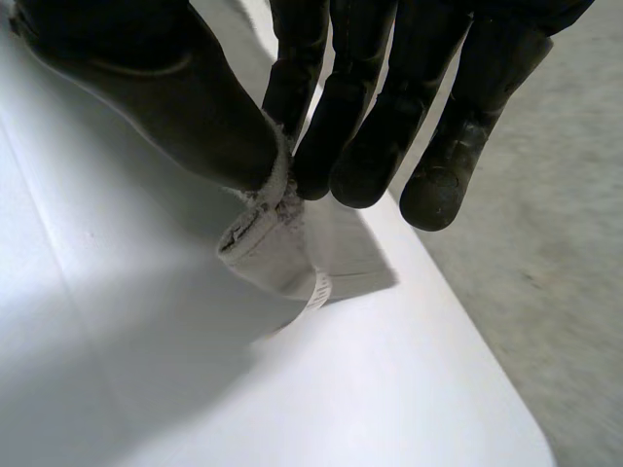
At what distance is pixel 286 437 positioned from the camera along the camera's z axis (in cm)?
23.8

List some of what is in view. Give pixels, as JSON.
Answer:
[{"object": "small white tag", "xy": [319, 289]}]

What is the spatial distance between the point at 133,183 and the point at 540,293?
55.8 cm

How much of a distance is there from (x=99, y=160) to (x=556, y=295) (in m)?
0.590

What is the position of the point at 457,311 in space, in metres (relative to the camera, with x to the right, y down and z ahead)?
(0.227, 0.124, 0.582)

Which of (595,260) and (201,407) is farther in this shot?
(595,260)

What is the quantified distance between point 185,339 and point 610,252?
21.69 inches

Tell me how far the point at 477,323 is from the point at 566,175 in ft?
0.831

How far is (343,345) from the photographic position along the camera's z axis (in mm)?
333

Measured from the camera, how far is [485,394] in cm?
48.9

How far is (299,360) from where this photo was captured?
28.6 cm

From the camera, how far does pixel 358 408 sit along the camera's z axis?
0.300 m

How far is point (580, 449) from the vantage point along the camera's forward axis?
549 millimetres

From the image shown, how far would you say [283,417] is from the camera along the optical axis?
24.6 centimetres

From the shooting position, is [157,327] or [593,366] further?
[593,366]

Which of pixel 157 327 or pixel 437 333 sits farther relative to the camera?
pixel 437 333

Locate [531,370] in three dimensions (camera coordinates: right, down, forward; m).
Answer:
(0.337, 0.210, 0.571)

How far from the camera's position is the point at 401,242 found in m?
0.575
